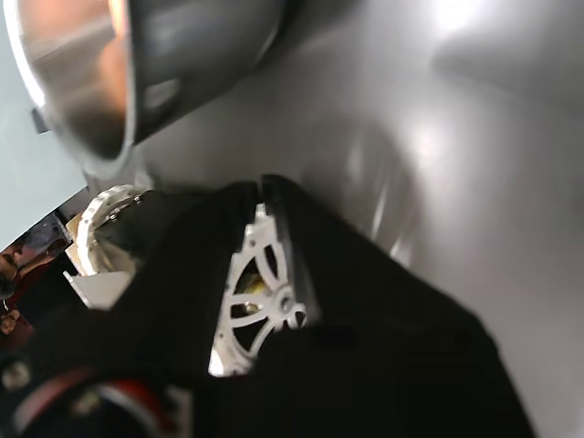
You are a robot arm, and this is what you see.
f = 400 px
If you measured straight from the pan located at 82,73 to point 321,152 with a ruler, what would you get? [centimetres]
About 18.4 cm, straight-line.

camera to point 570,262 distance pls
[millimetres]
Point 570,262 sits about 144 mm away.

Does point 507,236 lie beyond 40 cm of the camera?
no

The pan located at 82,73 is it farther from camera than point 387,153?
yes

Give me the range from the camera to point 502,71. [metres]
Looks like 0.125 m.

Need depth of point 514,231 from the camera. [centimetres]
16.1 cm from the camera.

